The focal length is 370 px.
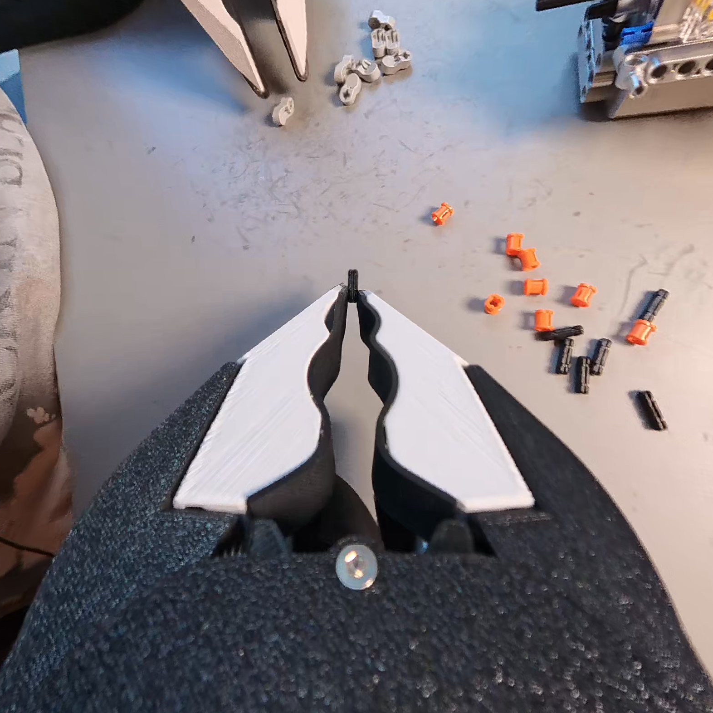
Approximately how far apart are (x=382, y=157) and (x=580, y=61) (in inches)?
3.86

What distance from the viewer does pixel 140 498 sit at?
67 millimetres

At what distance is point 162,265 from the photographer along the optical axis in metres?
0.208

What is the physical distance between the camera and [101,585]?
0.183 ft

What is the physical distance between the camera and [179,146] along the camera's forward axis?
0.215 meters

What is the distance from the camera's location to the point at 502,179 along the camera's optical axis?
0.169 meters

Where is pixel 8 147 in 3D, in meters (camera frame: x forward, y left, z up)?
(0.227, 0.224, 0.137)

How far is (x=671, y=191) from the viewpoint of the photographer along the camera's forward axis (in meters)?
0.152

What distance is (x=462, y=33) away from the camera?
0.593 feet

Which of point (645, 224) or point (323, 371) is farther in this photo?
point (645, 224)

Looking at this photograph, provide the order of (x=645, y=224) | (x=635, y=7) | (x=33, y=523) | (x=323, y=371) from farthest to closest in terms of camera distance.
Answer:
1. (x=33, y=523)
2. (x=645, y=224)
3. (x=635, y=7)
4. (x=323, y=371)

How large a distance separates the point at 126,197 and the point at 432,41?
0.200 m

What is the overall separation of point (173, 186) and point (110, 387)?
12.3 centimetres

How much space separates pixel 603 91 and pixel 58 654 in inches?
9.28

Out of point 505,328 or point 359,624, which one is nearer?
point 359,624

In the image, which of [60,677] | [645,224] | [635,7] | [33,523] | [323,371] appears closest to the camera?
[60,677]

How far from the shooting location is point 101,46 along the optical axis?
9.45 inches

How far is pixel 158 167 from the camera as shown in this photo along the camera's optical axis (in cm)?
21.7

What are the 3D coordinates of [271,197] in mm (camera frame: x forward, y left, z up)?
(196, 47, 90)

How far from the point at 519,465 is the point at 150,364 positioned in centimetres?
19.5

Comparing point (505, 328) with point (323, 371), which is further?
point (505, 328)

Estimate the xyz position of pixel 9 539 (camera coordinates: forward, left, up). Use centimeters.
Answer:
(22.8, 20.7, -10.7)

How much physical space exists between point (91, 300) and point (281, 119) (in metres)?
0.154
